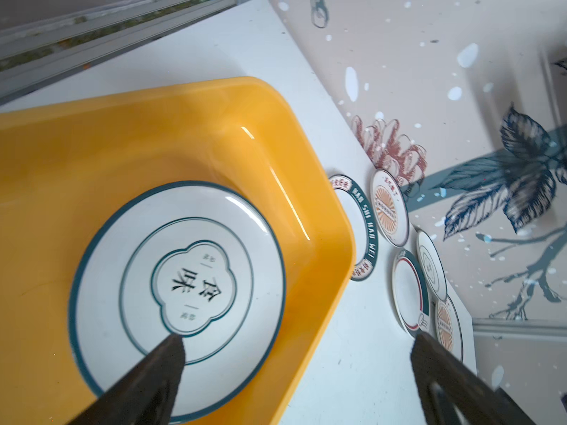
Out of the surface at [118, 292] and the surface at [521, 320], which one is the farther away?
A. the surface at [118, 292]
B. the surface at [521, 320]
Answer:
B
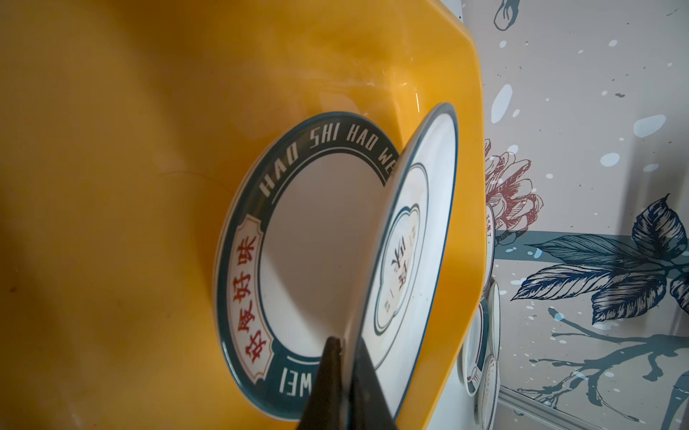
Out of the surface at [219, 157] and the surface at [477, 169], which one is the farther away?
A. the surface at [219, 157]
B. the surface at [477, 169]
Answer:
B
